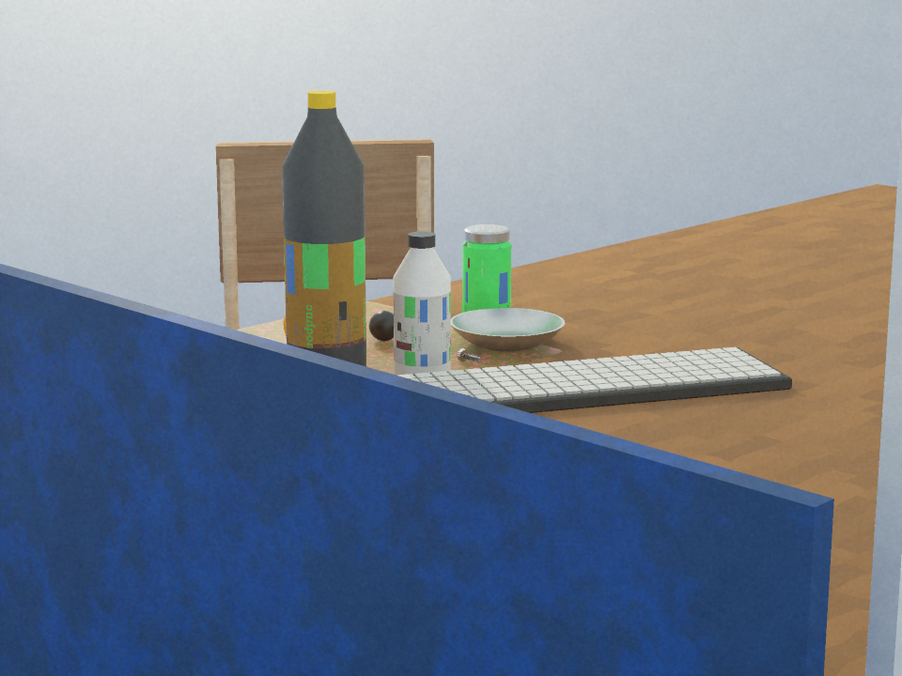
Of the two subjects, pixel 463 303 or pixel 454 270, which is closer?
pixel 463 303

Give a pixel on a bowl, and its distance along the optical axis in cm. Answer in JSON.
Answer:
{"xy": [507, 328], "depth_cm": 211.7}

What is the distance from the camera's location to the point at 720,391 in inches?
73.62

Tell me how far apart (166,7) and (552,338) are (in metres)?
2.85

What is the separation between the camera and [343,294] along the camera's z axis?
1897 millimetres

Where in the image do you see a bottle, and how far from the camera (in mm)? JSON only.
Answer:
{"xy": [325, 237], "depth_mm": 1875}

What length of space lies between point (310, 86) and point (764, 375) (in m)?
3.04

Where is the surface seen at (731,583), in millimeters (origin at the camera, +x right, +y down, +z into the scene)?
(169, 148, 1065)

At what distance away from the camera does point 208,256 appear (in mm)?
4849

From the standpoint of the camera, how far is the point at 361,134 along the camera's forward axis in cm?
480.8

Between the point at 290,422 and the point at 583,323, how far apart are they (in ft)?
2.90

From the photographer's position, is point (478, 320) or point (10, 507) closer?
point (10, 507)

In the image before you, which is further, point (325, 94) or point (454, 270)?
point (454, 270)

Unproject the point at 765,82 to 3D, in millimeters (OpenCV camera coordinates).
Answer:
(871, -709, 4892)

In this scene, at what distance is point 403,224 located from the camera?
136.25 inches

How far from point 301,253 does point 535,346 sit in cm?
32.0

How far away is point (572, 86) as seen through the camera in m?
4.84

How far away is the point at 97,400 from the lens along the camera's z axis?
5.003ft

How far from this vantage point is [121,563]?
5.071ft
